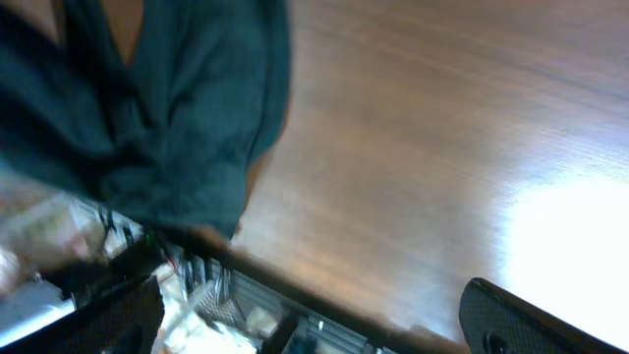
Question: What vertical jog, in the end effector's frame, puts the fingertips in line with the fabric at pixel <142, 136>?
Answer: Go 48 millimetres down.

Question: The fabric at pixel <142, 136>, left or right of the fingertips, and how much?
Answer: It comes to 212 millimetres left.

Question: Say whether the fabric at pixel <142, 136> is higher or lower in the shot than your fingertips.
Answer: The fabric at pixel <142, 136> is higher in the shot.

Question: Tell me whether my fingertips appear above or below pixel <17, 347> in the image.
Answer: In the image, the fingertips are above pixel <17, 347>.

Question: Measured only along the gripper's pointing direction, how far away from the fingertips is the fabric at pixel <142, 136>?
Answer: 306 millimetres ahead.

